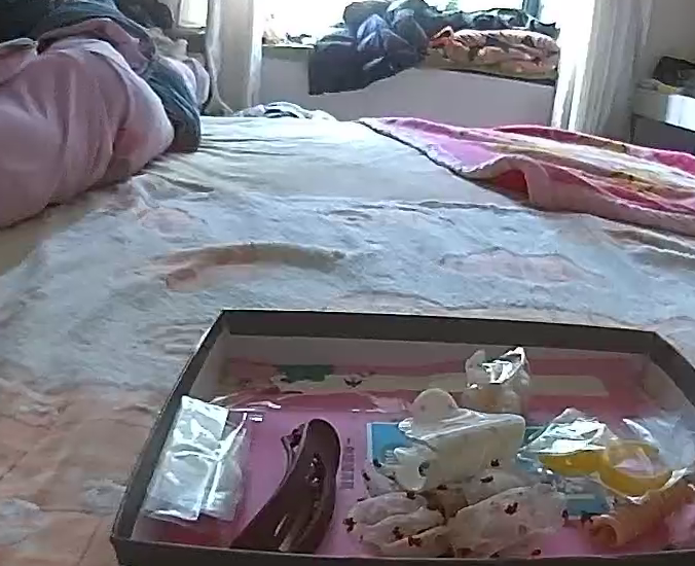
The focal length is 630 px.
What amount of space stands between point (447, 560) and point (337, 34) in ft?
9.667

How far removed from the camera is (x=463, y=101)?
9.484ft

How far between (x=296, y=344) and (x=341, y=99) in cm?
258.9

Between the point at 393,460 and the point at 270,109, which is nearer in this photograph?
the point at 393,460

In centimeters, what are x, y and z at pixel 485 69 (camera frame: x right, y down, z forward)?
(63.0, -104.0, 287.4)

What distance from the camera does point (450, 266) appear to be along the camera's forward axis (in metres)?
0.624

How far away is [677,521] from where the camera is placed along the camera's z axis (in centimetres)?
23.9

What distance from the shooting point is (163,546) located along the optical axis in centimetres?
19.9

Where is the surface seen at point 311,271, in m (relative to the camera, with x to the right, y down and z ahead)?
(-0.034, -0.011, 0.591)

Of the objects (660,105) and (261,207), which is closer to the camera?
(261,207)

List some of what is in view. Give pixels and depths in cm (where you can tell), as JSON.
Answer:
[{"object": "pink blanket", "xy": [617, 179]}, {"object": "dark red clip", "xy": [297, 489], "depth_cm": 24.4}]

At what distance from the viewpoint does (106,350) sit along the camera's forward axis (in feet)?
1.400

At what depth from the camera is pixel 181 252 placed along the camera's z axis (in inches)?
24.64

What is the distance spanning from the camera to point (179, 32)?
246.7cm

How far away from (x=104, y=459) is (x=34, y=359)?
0.141 metres

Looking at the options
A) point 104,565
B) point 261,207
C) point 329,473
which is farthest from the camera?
point 261,207

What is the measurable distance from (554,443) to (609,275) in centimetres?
39.8

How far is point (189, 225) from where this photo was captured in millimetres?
719
